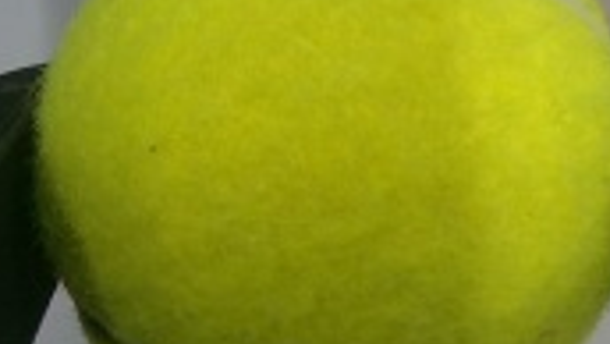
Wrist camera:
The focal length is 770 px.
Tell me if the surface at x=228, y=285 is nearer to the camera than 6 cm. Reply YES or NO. NO.
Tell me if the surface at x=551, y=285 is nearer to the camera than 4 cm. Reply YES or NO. NO.
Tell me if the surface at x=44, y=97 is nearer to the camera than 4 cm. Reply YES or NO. NO.
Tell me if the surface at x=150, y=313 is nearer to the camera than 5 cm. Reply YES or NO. NO.
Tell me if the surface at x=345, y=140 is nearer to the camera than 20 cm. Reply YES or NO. YES.
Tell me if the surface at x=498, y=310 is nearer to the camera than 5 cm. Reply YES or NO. NO.
